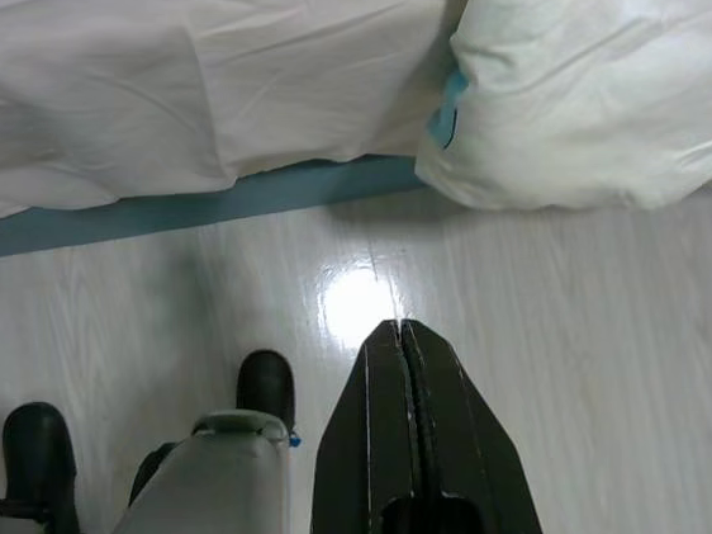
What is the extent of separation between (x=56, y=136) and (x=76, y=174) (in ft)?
0.300

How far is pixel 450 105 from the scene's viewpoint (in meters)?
0.274

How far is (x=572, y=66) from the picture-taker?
0.224 m

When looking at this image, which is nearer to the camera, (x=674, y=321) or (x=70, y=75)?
(x=70, y=75)

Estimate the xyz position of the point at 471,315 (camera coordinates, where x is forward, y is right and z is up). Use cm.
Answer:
(67.5, 15.5, -6.4)

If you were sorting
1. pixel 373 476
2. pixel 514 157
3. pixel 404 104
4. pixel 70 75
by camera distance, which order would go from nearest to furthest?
pixel 373 476, pixel 70 75, pixel 514 157, pixel 404 104

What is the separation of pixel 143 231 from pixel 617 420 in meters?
0.670

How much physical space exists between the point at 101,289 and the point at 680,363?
78.2cm

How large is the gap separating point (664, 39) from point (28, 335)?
68.1 centimetres

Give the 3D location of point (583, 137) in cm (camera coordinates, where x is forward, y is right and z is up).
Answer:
(25.4, 11.4, 6.5)

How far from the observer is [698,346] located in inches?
28.31

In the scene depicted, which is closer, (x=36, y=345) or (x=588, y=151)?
(x=588, y=151)

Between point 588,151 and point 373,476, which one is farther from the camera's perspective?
point 588,151

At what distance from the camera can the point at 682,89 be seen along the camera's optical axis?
244 mm

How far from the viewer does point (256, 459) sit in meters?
0.270

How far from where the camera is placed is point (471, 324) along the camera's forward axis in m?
0.675

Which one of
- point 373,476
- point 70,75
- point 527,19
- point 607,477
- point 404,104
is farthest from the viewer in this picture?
point 607,477

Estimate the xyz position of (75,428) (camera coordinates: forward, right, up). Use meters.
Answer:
(0.617, -0.339, -0.195)

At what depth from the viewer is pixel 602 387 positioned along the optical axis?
0.698 m

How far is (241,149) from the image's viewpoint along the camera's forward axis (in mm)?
329

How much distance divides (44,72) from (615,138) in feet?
0.902

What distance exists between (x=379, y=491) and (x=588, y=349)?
71.1 centimetres

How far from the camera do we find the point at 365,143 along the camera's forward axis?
0.405 meters
